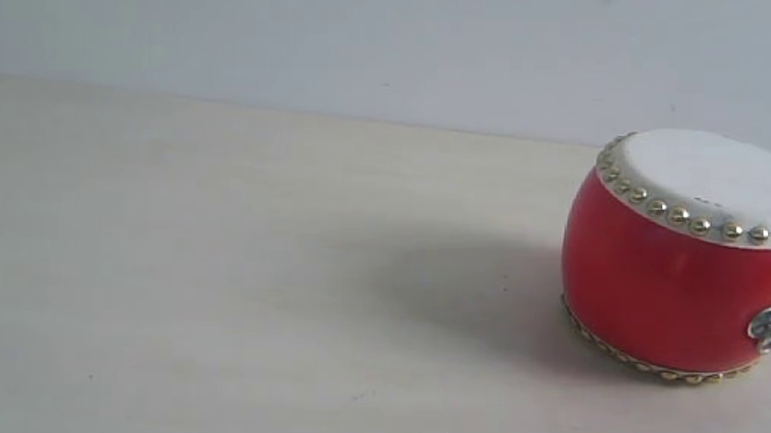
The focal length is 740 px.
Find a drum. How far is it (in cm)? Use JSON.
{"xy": [694, 248], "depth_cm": 35.4}
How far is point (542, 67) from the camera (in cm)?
61.6
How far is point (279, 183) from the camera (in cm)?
54.7
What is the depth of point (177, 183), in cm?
53.1
